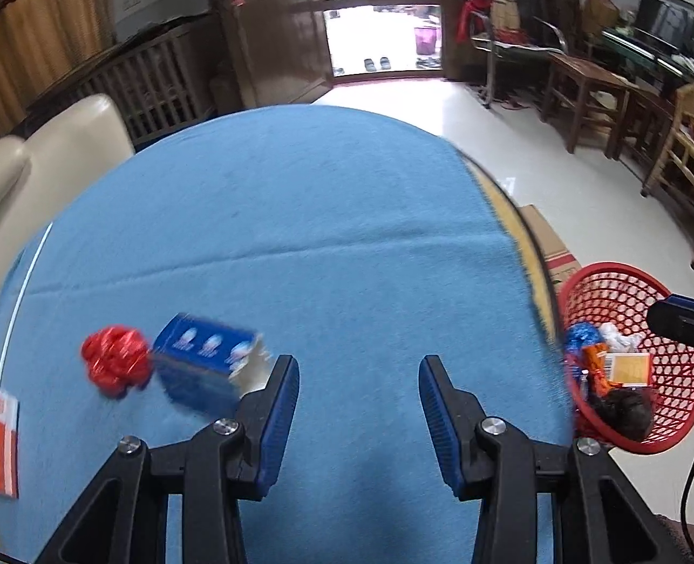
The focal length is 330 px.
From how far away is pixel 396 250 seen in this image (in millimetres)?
308

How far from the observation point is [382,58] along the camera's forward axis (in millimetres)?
2515

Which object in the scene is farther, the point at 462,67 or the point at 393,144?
the point at 462,67

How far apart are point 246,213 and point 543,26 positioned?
2.582 meters

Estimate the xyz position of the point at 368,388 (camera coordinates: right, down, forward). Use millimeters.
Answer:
(15, 77, 230)

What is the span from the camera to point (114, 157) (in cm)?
72.0

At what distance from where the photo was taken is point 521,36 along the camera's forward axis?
1.538 meters

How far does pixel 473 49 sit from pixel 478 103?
0.524 m

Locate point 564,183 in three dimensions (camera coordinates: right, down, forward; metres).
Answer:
(1.031, -0.469, 1.277)

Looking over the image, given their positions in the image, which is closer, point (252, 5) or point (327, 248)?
point (327, 248)

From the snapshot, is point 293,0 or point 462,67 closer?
point 293,0

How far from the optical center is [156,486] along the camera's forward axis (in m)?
0.062

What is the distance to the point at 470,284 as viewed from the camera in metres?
0.272

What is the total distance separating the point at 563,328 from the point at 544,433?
95mm

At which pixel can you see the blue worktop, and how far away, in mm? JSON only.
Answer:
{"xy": [303, 232], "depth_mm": 340}

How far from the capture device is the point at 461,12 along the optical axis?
1685 mm

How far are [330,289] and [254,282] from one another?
7.5cm

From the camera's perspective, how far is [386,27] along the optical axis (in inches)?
89.80
